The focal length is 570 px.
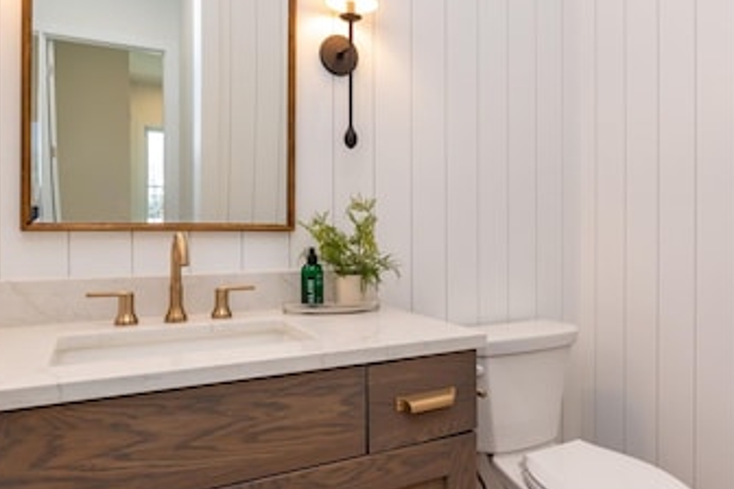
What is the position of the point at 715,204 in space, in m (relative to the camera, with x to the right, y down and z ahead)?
(1.02, -0.12, 1.57)

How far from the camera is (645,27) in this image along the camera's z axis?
1770mm

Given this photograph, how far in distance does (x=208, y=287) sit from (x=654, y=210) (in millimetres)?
1364

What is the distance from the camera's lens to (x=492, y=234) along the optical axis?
1900mm

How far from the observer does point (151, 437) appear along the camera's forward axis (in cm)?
95

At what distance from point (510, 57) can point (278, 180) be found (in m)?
0.93

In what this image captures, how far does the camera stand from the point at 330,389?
107 centimetres

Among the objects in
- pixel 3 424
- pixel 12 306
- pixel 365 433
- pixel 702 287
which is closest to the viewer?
pixel 3 424

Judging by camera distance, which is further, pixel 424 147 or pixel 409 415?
pixel 424 147

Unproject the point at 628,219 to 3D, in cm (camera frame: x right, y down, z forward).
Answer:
(88, -9, 184)

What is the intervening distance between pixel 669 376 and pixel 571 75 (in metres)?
1.11

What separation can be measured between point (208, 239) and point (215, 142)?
25cm

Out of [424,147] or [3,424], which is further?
[424,147]

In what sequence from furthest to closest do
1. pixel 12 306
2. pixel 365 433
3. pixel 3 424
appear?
pixel 12 306
pixel 365 433
pixel 3 424

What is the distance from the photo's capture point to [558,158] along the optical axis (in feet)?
6.65

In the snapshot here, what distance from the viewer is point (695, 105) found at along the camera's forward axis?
1622mm

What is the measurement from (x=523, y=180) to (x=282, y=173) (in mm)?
852

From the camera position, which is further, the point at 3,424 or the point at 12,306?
the point at 12,306

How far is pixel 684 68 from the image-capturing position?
1.65m

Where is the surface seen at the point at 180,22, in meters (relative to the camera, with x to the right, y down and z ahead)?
(-0.47, -0.57, 1.51)

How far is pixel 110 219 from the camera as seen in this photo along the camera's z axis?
1443 millimetres

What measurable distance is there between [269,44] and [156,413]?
1.05 meters

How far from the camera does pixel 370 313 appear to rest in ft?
5.11
